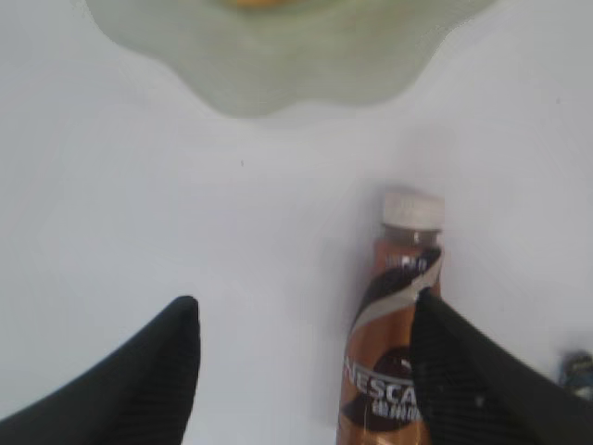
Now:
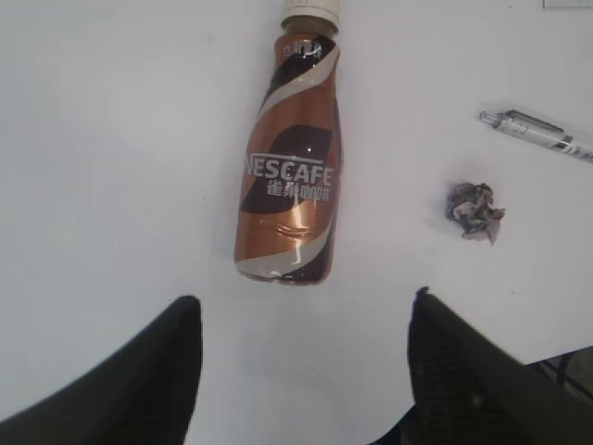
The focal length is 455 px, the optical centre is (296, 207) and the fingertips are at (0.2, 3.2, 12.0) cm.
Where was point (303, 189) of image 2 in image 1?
[410, 411]
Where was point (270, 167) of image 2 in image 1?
[374, 386]
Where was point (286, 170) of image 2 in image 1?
[392, 392]
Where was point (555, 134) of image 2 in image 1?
out of view
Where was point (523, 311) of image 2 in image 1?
out of view
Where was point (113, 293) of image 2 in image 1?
out of view
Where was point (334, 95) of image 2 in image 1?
[439, 295]
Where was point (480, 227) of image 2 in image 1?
out of view
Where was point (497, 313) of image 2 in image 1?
out of view
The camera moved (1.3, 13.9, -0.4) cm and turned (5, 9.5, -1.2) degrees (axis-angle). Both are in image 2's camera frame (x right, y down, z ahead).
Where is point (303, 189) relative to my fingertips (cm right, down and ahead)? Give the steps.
In image 1: (410, 411)
Lens distortion: small
Without the rotation = (410, 411) rotated by (-5, -9.5, 1.2) degrees = (331, 456)
Disparity in y = 456 − 189 = 267 px
Pixels from centre = 456 − 207 = 249 px
Depth = (focal length × move down − pixels from centre × move ahead) ÷ disparity = (455 × 13.9 − 249 × (-0.4)) ÷ 267 = (6324.5 − (-99.6)) ÷ 267 = 6424.1 ÷ 267 = 24.1 cm
Right of the camera = (x − centre x) × depth ÷ focal length = (303 − 296) × 24.1 ÷ 455 = 0.4 cm
Down from the camera = (y − centre y) × depth ÷ focal length = (189 − 207) × 24.1 ÷ 455 = -1.0 cm
From the fingertips = (right, down, depth) − fingertips = (0.4, -1.0, 24.1) − (0.2, 3.2, 12.0) = (0.2, -4.2, 12.1) cm
Between the fingers? no
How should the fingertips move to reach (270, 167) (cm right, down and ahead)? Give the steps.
In image 1: (374, 386)
Lens distortion: small
Without the rotation = (374, 386) rotated by (-5, -9.5, 1.2) degrees = (295, 432)
Disparity in y = 432 − 167 = 265 px
Pixels from centre = 432 − 207 = 225 px
Depth = (focal length × move down − pixels from centre × move ahead) ÷ disparity = (455 × 13.9 − 225 × (-0.4)) ÷ 265 = (6324.5 − (-90)) ÷ 265 = 6414.5 ÷ 265 = 24.2 cm
Right of the camera = (x − centre x) × depth ÷ focal length = (270 − 296) × 24.2 ÷ 455 = -1.4 cm
Down from the camera = (y − centre y) × depth ÷ focal length = (167 − 207) × 24.2 ÷ 455 = -2.1 cm
From the fingertips = (right, down, depth) − fingertips = (-1.4, -2.1, 24.2) − (0.2, 3.2, 12.0) = (-1.6, -5.3, 12.2) cm
Between the fingers? no
